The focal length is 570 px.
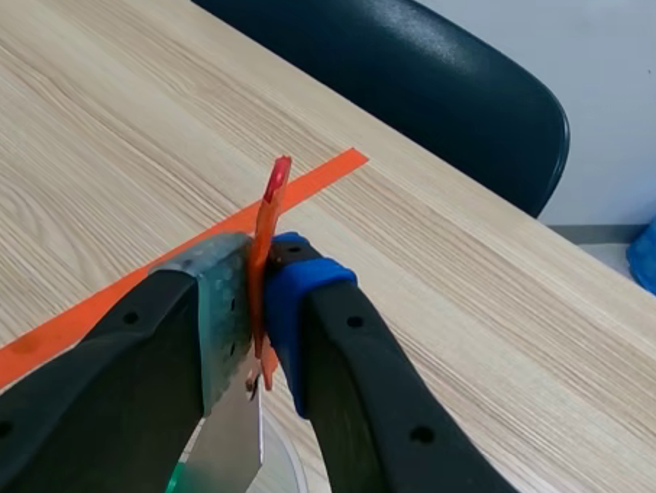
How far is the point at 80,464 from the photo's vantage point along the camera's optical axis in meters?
0.069

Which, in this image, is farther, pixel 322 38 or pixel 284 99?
pixel 322 38

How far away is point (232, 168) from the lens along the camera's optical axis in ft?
1.406

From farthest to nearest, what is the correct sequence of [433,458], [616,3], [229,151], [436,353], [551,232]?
1. [616,3]
2. [551,232]
3. [229,151]
4. [436,353]
5. [433,458]

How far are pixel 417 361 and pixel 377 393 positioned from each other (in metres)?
0.287

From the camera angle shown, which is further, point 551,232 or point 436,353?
point 551,232

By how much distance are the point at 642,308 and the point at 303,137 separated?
306 millimetres

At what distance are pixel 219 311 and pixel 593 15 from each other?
1282 mm

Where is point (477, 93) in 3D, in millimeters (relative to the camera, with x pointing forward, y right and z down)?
(537, 141, -144)

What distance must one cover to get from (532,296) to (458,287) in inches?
2.42

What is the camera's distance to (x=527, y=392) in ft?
1.177

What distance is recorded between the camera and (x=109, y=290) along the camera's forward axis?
321 mm

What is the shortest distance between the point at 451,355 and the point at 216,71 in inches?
13.08

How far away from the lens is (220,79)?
513 millimetres

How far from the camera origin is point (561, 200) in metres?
1.612

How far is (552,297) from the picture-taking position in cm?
43.0

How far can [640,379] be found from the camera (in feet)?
1.299

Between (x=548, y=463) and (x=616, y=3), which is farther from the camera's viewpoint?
(x=616, y=3)

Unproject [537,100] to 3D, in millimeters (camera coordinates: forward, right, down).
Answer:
(512, 189, -131)

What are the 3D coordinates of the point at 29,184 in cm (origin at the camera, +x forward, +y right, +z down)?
(36.0, -19.3, -4.0)

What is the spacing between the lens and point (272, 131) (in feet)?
1.567

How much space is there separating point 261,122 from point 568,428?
32.6 cm

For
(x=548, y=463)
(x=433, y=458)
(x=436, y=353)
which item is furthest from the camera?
(x=436, y=353)
